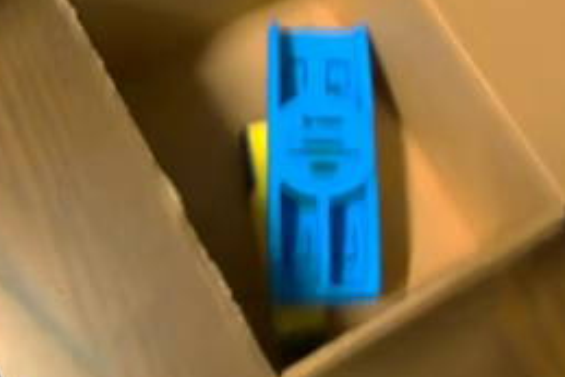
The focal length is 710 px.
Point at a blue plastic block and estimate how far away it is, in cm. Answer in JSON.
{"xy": [323, 181], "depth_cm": 33.8}
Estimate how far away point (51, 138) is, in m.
0.374
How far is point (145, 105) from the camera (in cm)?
38.4
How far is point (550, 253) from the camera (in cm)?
38.4
